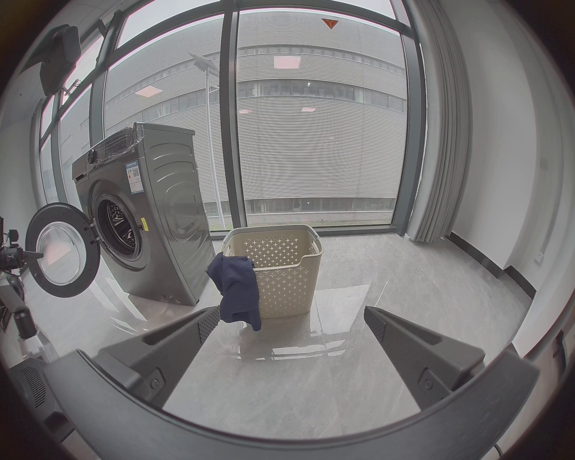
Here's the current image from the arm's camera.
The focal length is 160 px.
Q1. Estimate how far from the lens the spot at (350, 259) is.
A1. 103.3 centimetres.

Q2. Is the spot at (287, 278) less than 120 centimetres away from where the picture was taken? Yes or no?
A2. Yes.

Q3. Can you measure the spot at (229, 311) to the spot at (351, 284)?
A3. 67.2 centimetres.

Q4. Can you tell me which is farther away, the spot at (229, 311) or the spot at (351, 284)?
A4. The spot at (351, 284).

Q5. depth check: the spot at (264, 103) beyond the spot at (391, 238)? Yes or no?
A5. No.

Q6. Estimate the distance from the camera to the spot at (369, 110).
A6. 95.2 centimetres.

